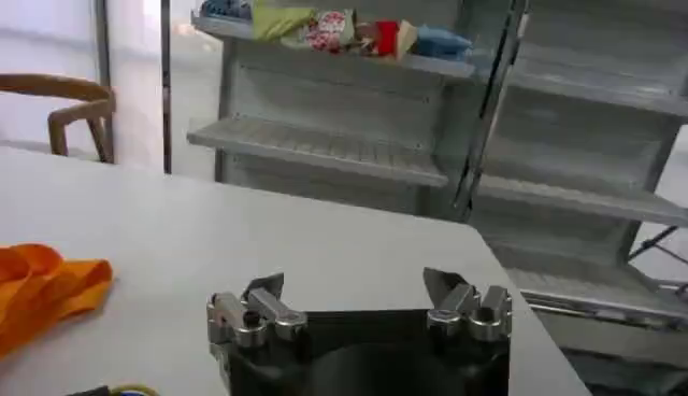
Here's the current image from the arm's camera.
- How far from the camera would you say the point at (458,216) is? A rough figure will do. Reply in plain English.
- Roughly 114 cm from the viewpoint.
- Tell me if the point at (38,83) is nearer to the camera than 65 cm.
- no
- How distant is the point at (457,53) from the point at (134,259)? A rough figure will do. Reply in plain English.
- My estimate is 108 cm.
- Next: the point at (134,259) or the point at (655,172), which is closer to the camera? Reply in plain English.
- Should be the point at (134,259).
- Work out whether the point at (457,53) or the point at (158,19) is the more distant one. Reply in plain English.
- The point at (158,19), it's more distant.
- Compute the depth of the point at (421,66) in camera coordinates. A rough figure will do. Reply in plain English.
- Somewhere near 110 cm.
